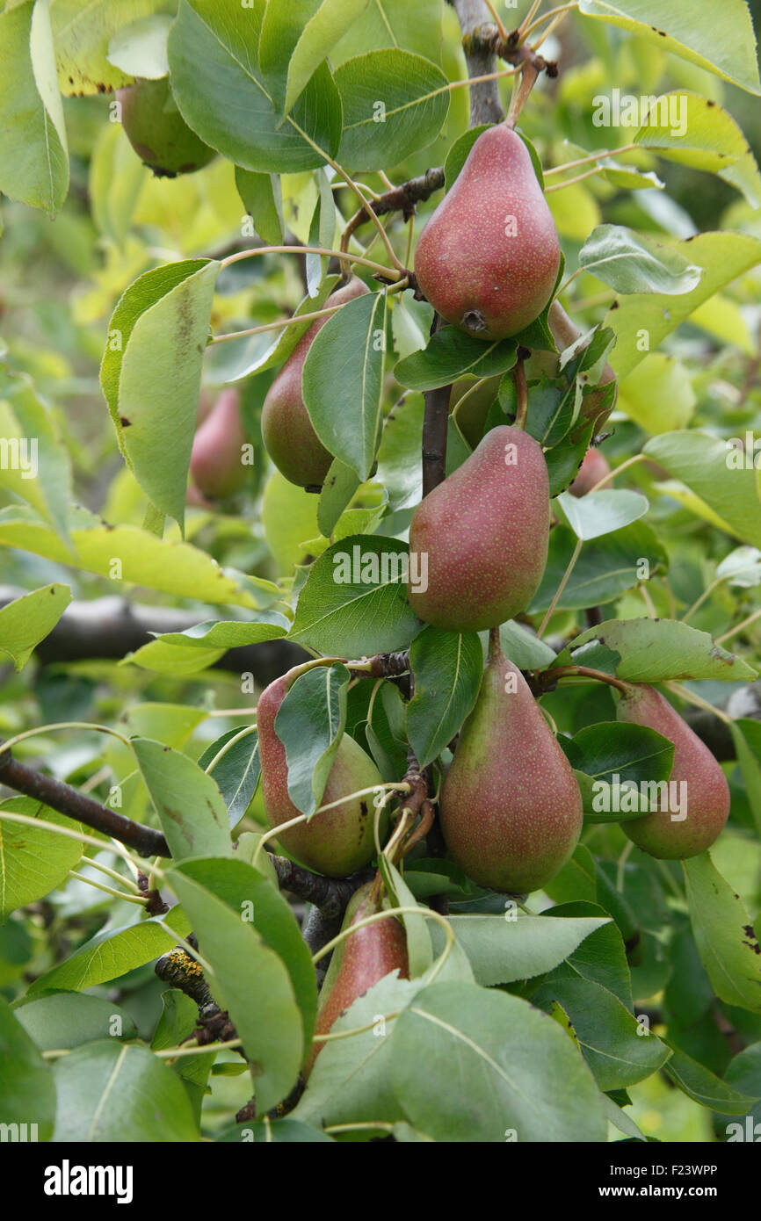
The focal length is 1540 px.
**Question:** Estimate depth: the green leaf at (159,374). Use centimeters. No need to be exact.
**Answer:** 54 centimeters

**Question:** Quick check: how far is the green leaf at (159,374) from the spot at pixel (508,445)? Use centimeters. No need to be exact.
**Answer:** 13 centimeters

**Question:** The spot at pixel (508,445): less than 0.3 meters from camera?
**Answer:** No

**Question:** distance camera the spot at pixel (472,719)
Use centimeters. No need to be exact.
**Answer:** 57 centimeters

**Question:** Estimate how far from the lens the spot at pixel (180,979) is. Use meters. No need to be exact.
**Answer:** 0.57 meters

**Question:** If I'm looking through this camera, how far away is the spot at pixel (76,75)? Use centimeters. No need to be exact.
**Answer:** 65 centimeters

